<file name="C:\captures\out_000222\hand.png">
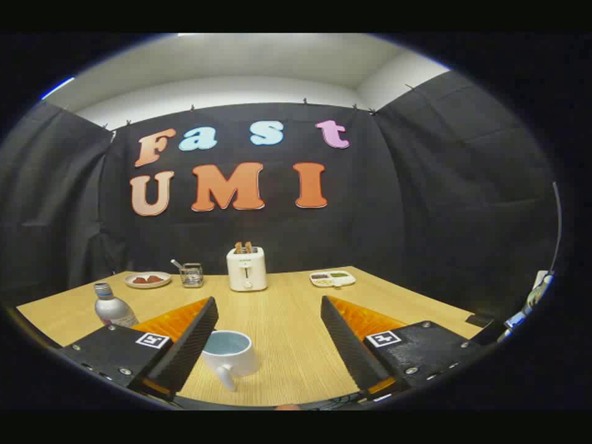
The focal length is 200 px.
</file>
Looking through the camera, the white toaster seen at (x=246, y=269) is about 0.602 metres away.
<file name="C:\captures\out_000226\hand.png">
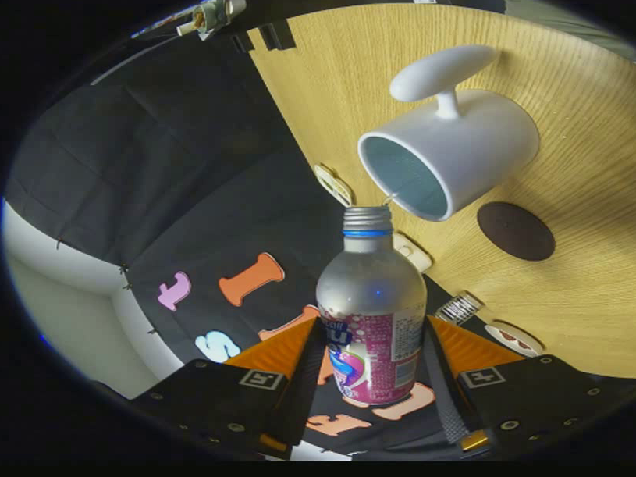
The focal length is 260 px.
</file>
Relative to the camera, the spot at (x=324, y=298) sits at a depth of 0.126 metres.
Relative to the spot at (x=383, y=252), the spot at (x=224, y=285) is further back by 0.703 metres.
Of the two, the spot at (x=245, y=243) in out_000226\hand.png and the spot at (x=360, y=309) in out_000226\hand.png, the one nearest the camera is the spot at (x=360, y=309) in out_000226\hand.png.
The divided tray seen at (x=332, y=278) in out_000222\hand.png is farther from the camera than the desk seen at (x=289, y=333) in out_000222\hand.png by 0.342 metres.
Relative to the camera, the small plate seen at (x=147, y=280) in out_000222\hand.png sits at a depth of 0.631 metres.
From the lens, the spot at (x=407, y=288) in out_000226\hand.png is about 0.114 metres away.
